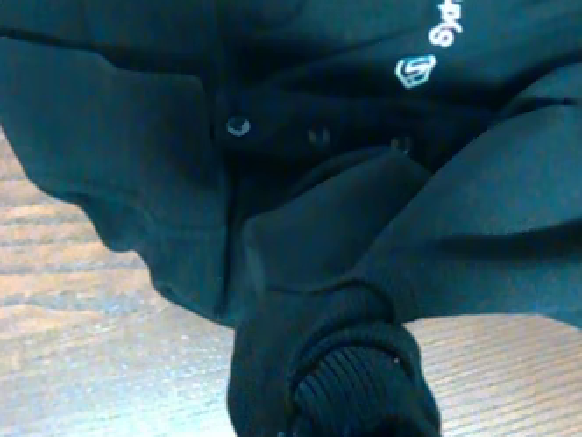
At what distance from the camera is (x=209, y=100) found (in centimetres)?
27.9

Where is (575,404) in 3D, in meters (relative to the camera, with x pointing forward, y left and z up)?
(0.296, -0.154, -0.100)

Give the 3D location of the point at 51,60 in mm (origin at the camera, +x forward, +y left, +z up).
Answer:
(267, 109, 72)

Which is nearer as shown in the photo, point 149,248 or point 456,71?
point 149,248

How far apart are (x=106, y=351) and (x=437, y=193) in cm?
17.1

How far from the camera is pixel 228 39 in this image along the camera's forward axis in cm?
28.7

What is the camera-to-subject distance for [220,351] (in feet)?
0.92

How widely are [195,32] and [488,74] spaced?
0.15 metres

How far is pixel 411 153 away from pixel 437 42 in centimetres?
6.0

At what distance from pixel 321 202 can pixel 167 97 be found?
88 mm

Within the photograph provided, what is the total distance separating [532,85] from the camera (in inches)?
11.30

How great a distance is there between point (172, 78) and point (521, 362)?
229 mm

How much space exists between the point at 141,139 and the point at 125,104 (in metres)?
0.02

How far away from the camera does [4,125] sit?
26.6 cm

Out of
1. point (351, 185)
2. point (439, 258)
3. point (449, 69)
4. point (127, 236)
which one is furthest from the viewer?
point (449, 69)

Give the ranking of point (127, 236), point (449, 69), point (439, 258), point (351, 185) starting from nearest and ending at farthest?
point (439, 258) < point (351, 185) < point (127, 236) < point (449, 69)

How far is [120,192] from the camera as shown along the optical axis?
10.37 inches

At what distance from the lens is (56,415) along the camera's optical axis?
0.873ft

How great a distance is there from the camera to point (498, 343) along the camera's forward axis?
0.30 meters

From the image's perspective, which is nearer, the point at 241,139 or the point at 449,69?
the point at 241,139

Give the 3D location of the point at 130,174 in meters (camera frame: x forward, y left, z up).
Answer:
(0.261, 0.072, 0.019)

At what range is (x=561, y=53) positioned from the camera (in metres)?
0.31
